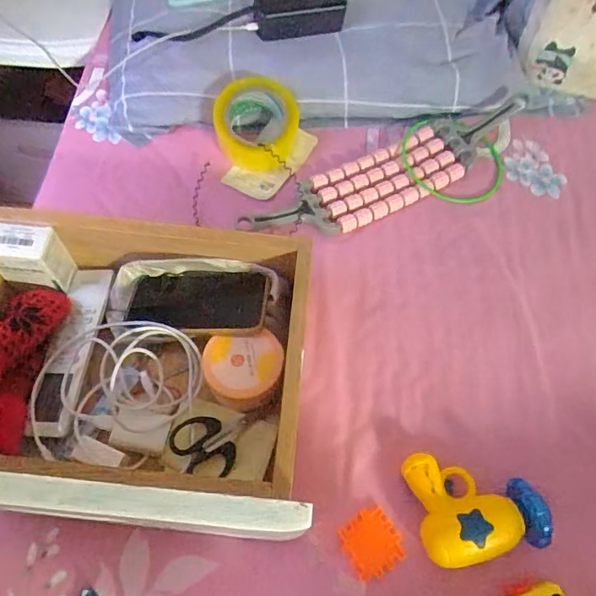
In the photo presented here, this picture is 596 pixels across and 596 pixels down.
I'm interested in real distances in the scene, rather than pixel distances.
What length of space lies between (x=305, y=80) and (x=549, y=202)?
39.6cm

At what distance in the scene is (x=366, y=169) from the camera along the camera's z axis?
2.030 feet

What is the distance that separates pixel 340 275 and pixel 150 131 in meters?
0.335

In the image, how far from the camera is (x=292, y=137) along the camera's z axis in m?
0.600

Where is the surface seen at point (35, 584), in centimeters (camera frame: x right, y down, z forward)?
(-23.6, 25.8, 42.9)

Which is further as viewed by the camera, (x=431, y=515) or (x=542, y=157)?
(x=542, y=157)

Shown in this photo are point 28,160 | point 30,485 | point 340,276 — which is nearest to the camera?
point 30,485

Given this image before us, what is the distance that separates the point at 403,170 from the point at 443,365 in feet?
0.837

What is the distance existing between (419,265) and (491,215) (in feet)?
0.364

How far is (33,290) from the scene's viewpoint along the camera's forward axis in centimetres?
49.0

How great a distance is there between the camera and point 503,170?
0.605 meters

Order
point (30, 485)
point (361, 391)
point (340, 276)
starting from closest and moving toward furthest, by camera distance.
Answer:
1. point (30, 485)
2. point (361, 391)
3. point (340, 276)

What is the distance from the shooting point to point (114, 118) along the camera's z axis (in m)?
0.662

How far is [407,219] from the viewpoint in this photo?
0.627m

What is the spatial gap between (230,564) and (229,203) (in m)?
0.422

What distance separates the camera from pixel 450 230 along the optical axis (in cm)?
62.1

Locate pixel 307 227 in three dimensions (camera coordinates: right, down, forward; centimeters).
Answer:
(1.3, -9.3, 62.9)

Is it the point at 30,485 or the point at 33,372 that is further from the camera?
the point at 33,372

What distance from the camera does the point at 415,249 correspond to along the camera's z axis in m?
0.622

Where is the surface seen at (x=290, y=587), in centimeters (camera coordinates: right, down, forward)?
(-0.7, 26.6, 43.9)

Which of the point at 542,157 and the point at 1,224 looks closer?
the point at 1,224

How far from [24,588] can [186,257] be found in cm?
33.8

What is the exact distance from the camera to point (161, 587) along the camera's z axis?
1.425ft
